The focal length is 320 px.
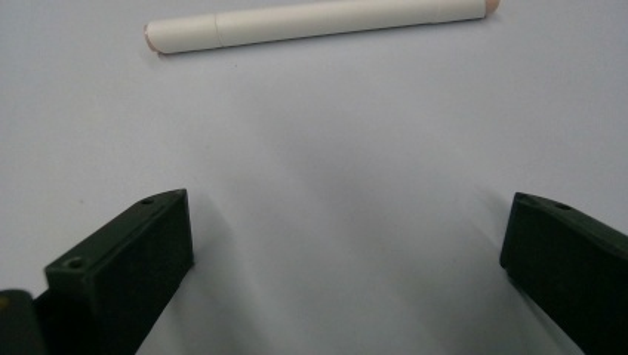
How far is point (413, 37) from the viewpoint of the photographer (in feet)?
0.454

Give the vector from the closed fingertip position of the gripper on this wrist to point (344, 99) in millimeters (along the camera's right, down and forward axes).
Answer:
(3, -36, 12)

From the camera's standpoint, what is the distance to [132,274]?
0.062 m

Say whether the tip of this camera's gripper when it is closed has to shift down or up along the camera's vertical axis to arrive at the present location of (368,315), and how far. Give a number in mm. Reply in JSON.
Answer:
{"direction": "down", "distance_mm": 33}

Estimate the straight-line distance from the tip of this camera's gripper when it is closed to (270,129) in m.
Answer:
0.035

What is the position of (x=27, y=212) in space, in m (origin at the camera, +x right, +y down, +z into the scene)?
(-0.095, 0.012, 0.106)

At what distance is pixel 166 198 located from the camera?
0.078 meters

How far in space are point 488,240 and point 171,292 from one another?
0.300 feet

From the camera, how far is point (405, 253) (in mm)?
98

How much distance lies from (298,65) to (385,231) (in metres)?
0.076

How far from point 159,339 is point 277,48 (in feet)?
0.371

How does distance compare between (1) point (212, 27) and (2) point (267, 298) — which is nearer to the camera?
(2) point (267, 298)

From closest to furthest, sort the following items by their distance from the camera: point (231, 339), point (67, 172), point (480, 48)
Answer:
1. point (231, 339)
2. point (67, 172)
3. point (480, 48)

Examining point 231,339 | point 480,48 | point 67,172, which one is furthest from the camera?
point 480,48

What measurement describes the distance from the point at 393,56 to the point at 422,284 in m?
0.091

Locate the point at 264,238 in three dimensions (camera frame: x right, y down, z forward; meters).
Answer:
(-0.015, 0.019, 0.101)

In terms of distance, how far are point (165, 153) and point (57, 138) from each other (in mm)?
42

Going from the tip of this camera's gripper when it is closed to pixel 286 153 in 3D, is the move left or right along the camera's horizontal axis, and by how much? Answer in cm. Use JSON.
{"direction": "left", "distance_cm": 1.8}

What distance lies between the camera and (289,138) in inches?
4.60

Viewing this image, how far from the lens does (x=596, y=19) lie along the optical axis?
0.143 m

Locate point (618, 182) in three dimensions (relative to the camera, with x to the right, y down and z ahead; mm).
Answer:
(103, 2, 108)

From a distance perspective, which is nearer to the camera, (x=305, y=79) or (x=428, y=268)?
(x=428, y=268)

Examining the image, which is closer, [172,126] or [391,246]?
[391,246]

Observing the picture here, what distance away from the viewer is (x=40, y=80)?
13.0cm

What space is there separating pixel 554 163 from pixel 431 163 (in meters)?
0.043

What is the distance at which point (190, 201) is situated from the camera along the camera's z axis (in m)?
0.106

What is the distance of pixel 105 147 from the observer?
11.6 cm
